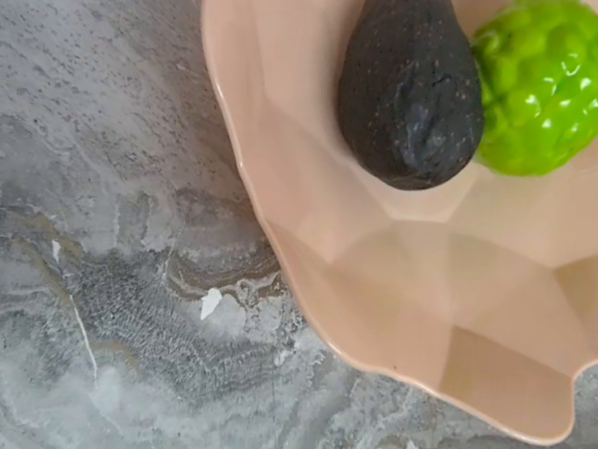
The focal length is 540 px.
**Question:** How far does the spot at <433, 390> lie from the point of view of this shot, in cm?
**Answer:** 19.6 centimeters

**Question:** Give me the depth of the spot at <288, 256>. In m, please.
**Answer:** 0.173 meters

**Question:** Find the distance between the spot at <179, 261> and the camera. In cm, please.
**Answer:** 21.6 centimeters

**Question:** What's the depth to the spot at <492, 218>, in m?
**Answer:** 0.276 meters

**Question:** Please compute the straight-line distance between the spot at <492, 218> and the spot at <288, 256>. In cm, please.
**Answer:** 14.3 centimeters

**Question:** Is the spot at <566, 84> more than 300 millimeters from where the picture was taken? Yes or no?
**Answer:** no

